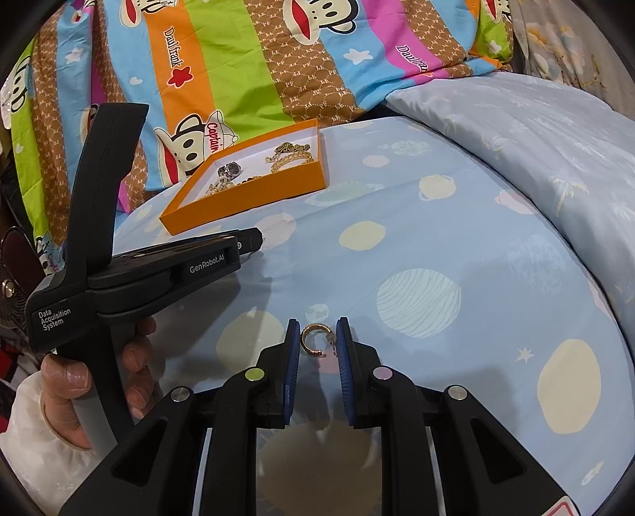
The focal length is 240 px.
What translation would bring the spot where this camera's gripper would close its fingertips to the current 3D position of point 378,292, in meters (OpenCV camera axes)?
(0.034, -0.021, 0.013)

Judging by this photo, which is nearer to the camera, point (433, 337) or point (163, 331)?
point (433, 337)

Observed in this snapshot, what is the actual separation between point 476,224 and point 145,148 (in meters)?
0.71

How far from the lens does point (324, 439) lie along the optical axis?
0.10m

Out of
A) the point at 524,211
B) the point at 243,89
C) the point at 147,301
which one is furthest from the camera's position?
the point at 243,89

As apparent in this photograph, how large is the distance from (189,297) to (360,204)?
0.17 m

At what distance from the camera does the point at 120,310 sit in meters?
0.07

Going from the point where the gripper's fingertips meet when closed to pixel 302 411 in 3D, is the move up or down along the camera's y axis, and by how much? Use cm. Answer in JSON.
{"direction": "down", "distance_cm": 3.5}

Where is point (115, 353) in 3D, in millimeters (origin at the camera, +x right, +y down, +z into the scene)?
(-106, 45, 89)

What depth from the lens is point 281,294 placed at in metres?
0.16

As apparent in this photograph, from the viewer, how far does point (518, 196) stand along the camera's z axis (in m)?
0.16

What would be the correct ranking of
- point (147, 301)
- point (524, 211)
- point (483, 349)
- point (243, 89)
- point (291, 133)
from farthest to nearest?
point (243, 89), point (291, 133), point (524, 211), point (483, 349), point (147, 301)

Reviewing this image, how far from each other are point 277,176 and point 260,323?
0.14 metres

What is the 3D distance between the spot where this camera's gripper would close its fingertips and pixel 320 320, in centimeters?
1.3

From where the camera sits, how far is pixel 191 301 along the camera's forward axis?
7.17 inches

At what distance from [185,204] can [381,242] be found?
0.924 feet

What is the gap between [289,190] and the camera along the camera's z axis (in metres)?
0.24

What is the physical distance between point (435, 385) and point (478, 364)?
0.02 m

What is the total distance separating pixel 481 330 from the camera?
4.18 inches

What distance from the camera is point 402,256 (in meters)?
0.15

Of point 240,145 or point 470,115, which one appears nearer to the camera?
point 470,115

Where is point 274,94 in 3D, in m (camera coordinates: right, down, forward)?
(-0.097, -0.376, 0.437)

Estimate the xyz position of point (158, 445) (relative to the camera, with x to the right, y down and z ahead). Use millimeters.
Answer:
(-46, 51, 45)

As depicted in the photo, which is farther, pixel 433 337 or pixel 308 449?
pixel 433 337

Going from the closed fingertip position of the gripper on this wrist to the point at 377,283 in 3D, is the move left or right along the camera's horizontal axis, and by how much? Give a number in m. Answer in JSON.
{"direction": "right", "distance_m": 0.034}

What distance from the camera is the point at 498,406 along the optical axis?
0.256 feet

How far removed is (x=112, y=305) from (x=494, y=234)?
0.718 feet
